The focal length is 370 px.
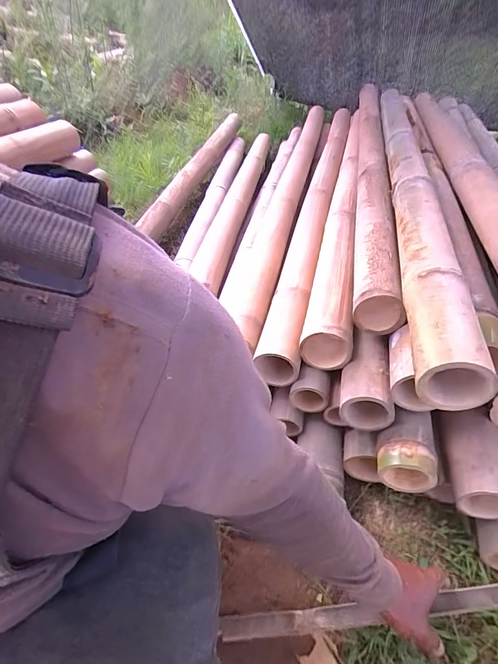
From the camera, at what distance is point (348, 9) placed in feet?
5.23

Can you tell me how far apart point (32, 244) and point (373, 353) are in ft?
1.90

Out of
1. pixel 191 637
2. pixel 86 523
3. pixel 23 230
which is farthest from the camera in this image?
pixel 191 637

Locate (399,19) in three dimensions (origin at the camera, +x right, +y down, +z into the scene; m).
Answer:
(0.615, -1.276, 1.528)

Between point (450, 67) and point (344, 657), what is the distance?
2408 mm

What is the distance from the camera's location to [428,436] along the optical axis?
1.836ft

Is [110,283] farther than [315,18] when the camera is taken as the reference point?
No

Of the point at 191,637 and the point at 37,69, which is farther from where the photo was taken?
the point at 37,69

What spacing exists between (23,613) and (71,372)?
0.572ft

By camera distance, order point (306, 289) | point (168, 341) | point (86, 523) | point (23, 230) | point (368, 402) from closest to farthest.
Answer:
point (23, 230)
point (168, 341)
point (86, 523)
point (368, 402)
point (306, 289)

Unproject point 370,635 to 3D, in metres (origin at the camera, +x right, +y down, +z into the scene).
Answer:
(0.171, 0.426, 0.523)

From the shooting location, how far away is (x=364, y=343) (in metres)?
0.63

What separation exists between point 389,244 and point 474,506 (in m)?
0.45

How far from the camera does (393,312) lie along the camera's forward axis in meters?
0.59

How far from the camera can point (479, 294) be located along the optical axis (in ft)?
1.88

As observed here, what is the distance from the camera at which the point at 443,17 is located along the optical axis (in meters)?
1.59

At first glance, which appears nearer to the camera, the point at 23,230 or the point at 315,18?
the point at 23,230

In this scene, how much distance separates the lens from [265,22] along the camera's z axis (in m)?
2.02

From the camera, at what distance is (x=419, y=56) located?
1.85 metres

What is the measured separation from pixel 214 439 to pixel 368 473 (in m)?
0.54

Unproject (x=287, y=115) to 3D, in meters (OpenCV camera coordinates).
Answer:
(0.258, -1.455, 2.513)

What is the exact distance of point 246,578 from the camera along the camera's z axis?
581mm

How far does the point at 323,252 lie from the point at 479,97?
88.23 inches
